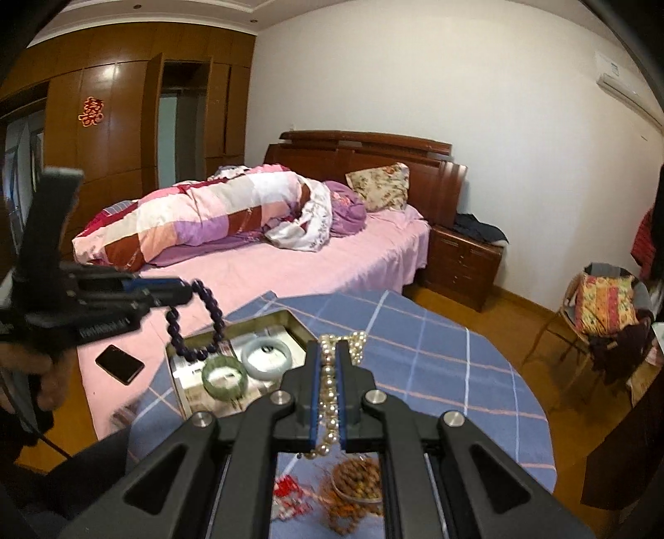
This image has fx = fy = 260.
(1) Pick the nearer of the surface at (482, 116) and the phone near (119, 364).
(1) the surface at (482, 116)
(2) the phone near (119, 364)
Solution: 2
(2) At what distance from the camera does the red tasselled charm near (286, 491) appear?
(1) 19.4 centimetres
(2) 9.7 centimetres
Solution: 1
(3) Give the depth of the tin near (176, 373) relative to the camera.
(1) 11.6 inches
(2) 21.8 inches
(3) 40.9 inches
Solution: 1
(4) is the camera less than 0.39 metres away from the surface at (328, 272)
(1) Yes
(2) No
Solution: 2
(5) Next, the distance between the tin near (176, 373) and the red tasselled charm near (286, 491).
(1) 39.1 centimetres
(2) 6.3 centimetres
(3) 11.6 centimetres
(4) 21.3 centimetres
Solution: 4
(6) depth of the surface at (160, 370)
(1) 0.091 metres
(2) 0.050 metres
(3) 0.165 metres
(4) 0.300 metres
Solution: 4
